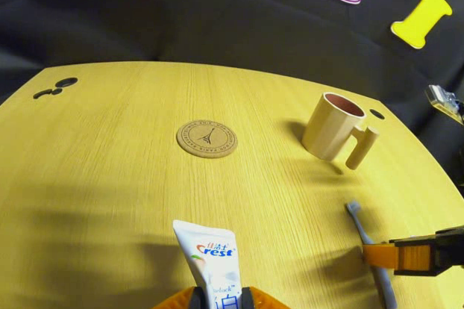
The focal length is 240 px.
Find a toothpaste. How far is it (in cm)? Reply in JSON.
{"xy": [207, 243], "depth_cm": 14.0}
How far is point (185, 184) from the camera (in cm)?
29.9
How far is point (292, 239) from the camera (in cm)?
27.0
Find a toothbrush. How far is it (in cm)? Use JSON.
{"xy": [353, 206], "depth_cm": 32.1}
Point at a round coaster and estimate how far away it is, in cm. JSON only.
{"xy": [207, 139], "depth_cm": 36.2}
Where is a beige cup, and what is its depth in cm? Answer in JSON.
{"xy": [336, 116], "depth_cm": 31.4}
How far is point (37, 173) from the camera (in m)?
0.254
